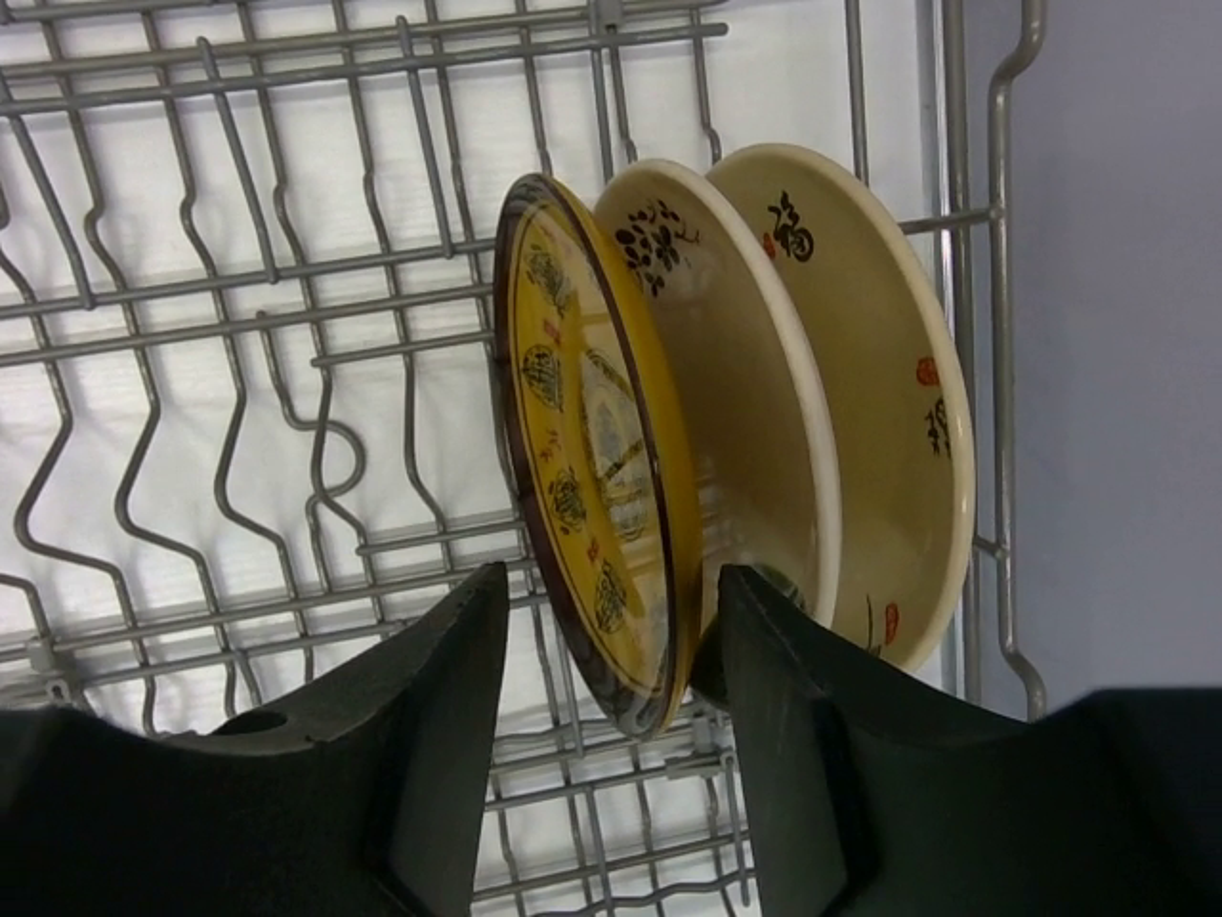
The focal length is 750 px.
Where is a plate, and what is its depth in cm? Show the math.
Pixel: (854, 277)
Edge pixels: (800, 147), (937, 643)
Span in the image = √((937 − 800)² + (643 − 147)²) = 515 px
Real span ≈ 11.7 cm
Depth = focal length × real span ÷ span in the image = 750 × 11.7 ÷ 515 = 17.0 cm
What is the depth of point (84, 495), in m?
0.260
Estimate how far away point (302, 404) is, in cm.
26.4
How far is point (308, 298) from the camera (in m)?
0.256
